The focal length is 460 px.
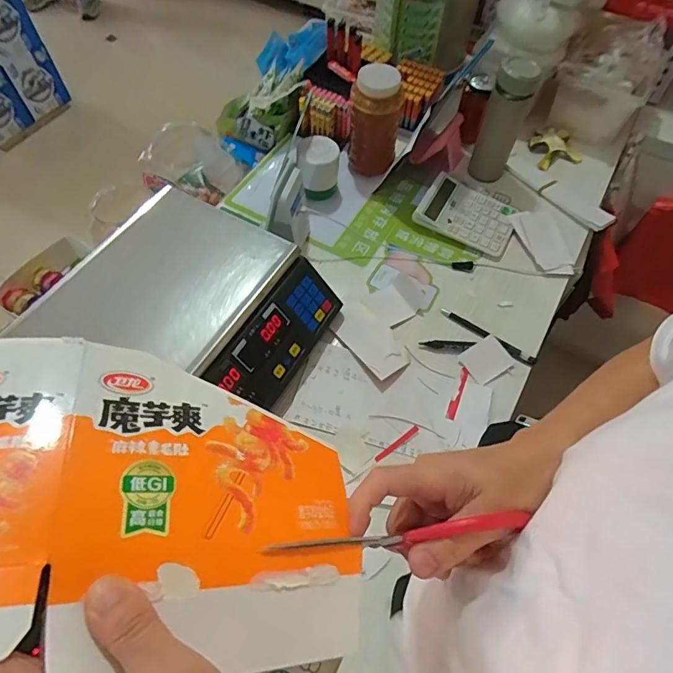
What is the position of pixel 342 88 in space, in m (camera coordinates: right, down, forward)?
(0.012, -0.485, 0.903)

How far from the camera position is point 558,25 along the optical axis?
77.5 cm

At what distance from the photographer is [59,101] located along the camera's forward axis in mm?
2079

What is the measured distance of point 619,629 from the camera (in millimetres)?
191

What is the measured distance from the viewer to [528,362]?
68.1 cm

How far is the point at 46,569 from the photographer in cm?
20.1

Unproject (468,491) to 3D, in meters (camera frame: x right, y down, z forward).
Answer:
(0.079, 0.092, 0.275)

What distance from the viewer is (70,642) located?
7.57 inches

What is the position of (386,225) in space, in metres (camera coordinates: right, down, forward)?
(0.087, -0.193, 0.806)

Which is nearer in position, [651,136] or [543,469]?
[543,469]

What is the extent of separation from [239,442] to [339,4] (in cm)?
122.6

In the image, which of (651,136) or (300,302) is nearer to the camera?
(300,302)

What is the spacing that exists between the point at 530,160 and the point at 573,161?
8.9 cm

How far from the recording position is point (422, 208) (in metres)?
0.78

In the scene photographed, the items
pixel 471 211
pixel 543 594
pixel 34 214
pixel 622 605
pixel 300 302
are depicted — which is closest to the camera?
pixel 622 605

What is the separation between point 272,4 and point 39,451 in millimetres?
2791

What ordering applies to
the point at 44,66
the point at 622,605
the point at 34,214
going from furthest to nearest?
1. the point at 44,66
2. the point at 34,214
3. the point at 622,605

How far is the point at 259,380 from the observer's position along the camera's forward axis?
59.8 centimetres

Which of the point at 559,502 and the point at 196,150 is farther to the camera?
the point at 196,150

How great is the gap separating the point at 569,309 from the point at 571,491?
943 mm

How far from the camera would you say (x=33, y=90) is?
1.98 metres

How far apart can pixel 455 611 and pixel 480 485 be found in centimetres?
8.6

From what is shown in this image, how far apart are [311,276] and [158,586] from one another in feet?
1.59
